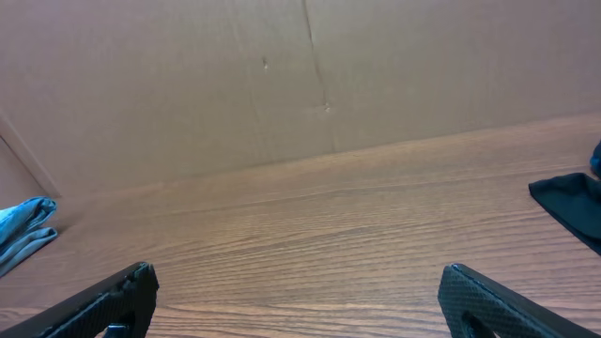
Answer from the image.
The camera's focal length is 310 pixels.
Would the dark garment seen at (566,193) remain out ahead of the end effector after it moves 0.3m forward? No.
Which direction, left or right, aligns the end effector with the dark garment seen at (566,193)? Right.
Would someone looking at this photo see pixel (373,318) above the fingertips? No.
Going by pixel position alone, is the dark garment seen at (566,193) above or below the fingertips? Above.
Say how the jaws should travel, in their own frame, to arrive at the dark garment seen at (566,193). Right 0.308m, down 0.100m, forward 0.234m.
